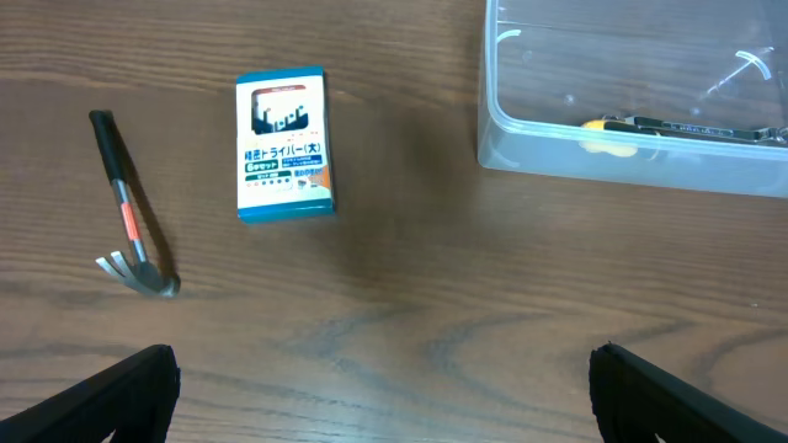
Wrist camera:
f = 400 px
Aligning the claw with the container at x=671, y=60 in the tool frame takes 0.270 m to the right and 0.043 m up.
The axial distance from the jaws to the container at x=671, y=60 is 0.348 m.
